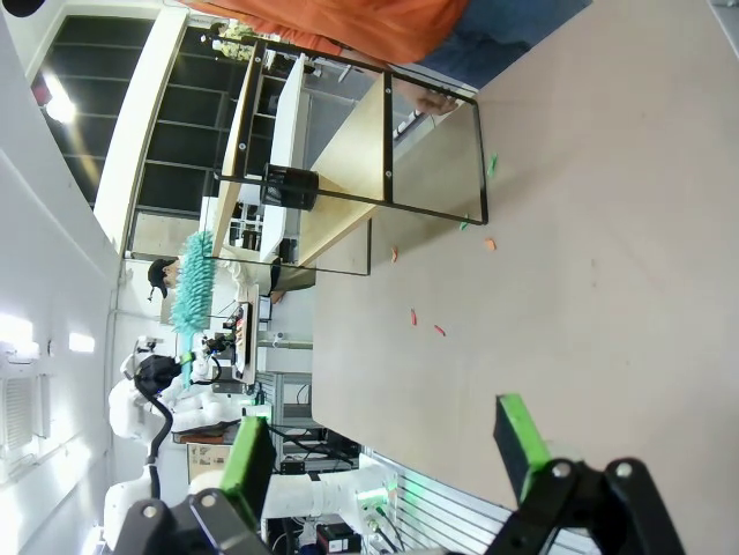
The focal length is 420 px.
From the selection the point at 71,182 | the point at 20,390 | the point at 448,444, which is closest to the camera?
the point at 448,444

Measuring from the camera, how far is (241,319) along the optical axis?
8.334 ft

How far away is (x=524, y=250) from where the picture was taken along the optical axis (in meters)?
0.480

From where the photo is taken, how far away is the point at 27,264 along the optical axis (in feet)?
7.801

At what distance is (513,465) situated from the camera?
0.111 m

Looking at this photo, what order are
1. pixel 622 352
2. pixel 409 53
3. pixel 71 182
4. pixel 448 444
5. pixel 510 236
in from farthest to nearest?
pixel 71 182 > pixel 409 53 > pixel 448 444 > pixel 510 236 > pixel 622 352

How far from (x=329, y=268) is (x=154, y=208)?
204.12 inches

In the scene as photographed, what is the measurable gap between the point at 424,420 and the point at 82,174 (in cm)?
591.1

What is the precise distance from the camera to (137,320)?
5418mm

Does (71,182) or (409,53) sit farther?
(71,182)

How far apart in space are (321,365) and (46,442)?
3354 mm

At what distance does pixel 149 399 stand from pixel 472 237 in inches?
34.85

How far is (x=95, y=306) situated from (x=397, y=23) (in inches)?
203.90

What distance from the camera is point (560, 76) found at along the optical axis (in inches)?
16.86

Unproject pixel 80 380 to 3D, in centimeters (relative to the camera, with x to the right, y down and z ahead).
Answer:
(-327.2, 107.4, 378.3)

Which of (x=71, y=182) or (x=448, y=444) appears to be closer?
(x=448, y=444)

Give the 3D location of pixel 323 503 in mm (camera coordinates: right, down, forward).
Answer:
(-117, 547, 940)

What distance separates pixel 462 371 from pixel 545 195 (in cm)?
27.0

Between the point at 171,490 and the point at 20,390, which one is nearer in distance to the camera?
the point at 20,390

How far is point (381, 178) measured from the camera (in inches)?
19.55

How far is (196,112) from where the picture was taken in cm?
535.3

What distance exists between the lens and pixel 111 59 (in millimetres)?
4616

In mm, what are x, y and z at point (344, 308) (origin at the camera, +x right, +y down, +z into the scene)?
(-64, 56, 1028)
